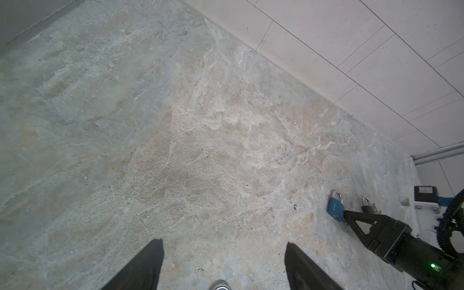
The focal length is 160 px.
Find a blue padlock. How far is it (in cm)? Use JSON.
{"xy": [336, 207], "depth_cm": 35.8}
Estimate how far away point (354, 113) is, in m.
0.593
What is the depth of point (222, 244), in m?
0.250
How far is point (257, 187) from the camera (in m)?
0.312
